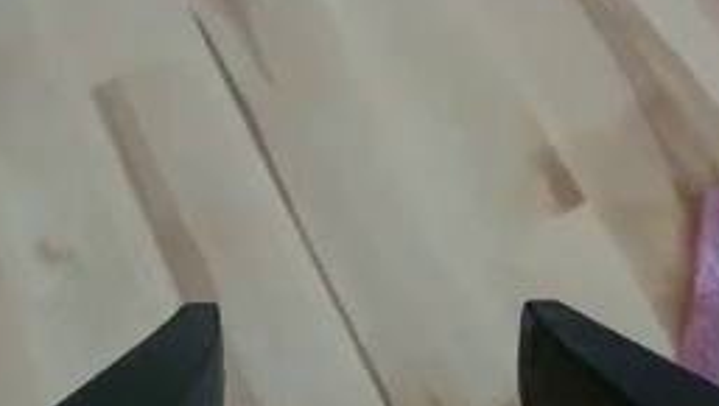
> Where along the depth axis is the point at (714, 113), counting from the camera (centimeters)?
30.5 cm.
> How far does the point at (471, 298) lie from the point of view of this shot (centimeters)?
29.0 cm.
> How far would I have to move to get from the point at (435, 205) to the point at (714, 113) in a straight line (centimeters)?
9.7 cm.
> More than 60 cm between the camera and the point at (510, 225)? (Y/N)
N.
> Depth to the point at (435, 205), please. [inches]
11.7 in.
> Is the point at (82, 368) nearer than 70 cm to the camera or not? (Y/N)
Y.
